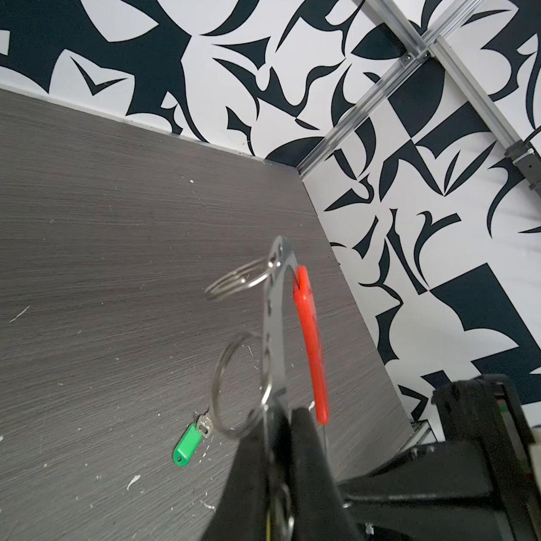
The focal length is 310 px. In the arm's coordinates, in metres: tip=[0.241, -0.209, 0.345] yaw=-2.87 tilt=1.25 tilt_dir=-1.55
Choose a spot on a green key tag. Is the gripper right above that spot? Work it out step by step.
Green key tag: at (189, 442)
Spot straight below the gripper: (59, 502)
Error right in the image ≈ 0.122 m
Error up in the image ≈ 0.061 m
Image right, in the arm's axes = (cos(yaw), sin(yaw)) = (cos(-2.87), sin(-2.87)) = (-0.963, -0.268)
Image up, in the arm's axes = (-sin(yaw), cos(yaw)) = (0.268, -0.963)
Move = error right · image right + error up · image up = 0.122 · (-0.963, -0.268) + 0.061 · (0.268, -0.963) = (-0.101, -0.091) m
New position = tip + move = (0.241, -0.209) + (-0.101, -0.091) = (0.140, -0.300) m
Distance to move = √((-0.101)² + (-0.091)²) = 0.136 m
Lined up (within 0.02 m)? 0.136 ≥ 0.02, so no
